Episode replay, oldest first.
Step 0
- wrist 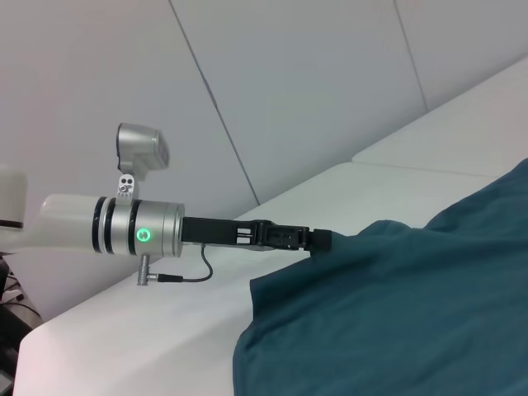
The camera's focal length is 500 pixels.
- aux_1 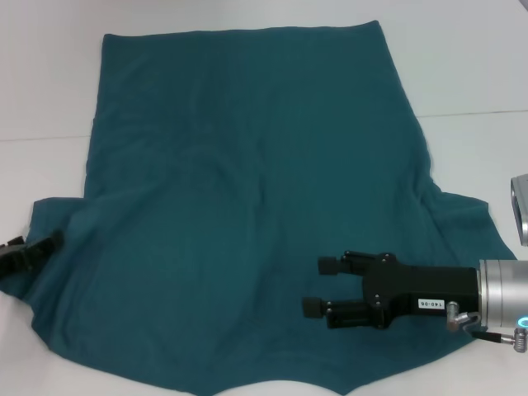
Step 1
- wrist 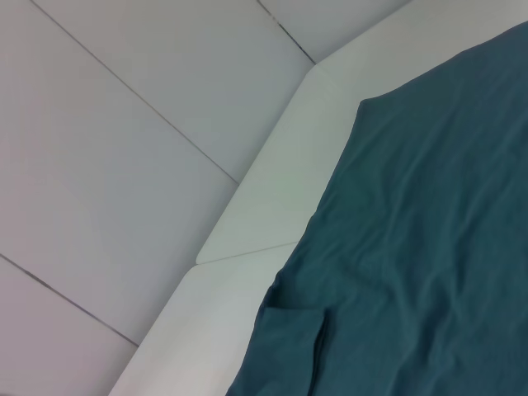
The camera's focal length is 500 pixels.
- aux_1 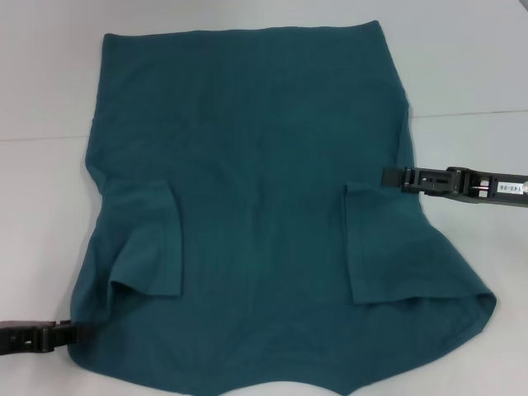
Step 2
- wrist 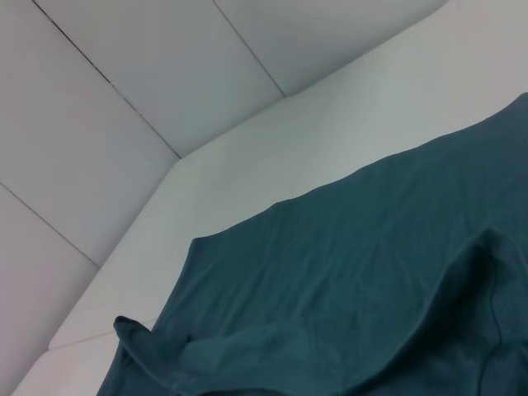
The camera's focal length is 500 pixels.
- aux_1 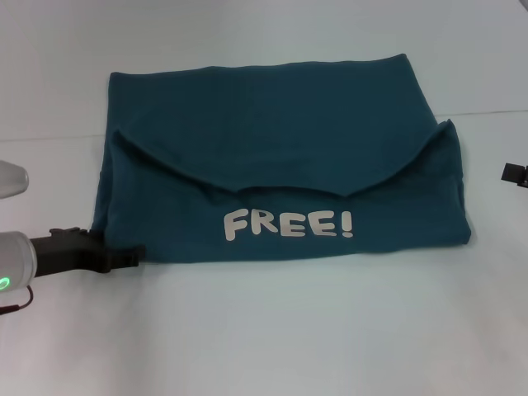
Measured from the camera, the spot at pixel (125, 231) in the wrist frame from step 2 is 46.7 inches away.
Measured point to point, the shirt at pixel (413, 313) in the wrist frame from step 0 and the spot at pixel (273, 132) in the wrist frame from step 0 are 21.2 inches apart.
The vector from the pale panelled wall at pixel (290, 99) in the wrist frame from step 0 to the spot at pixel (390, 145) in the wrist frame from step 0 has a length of 7.6 inches.
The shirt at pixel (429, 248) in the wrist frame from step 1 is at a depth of 18.5 inches.
